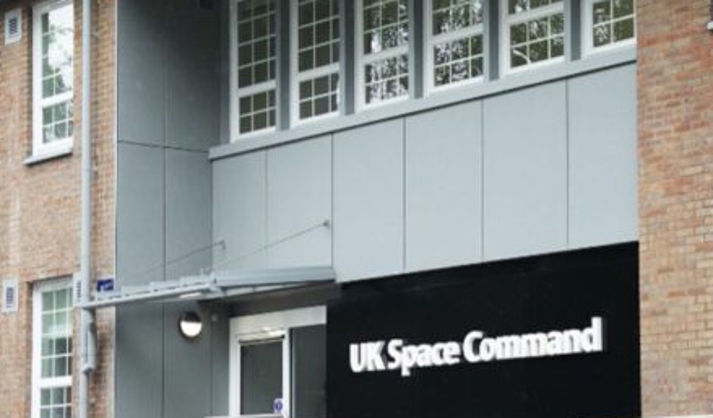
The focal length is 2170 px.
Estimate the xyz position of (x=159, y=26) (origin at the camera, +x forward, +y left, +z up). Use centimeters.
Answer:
(2402, 215, 199)

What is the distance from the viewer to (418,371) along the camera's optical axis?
2086cm

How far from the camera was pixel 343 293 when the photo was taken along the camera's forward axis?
2205 cm

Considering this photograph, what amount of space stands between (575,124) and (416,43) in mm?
2663

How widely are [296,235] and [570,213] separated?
4340mm

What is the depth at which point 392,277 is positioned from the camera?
21335 mm

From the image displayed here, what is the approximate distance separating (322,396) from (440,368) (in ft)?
7.70

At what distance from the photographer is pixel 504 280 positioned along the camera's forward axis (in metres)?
19.9

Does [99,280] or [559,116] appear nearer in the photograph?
[559,116]

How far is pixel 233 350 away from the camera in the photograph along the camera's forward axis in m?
24.0

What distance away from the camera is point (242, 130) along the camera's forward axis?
24.1m

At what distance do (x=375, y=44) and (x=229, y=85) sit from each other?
268 cm

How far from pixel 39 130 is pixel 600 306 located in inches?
341

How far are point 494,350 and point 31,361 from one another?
6.93 meters

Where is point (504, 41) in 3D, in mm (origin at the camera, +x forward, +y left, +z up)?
(20447, -1392, 1576)

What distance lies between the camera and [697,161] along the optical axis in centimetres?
1756

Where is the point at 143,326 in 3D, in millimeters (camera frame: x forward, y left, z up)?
(23528, 2288, -1262)

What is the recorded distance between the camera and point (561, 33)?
780 inches

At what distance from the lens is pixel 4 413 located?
24.9 meters

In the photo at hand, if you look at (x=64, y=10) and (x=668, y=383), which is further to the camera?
(x=64, y=10)

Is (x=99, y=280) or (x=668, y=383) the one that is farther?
(x=99, y=280)
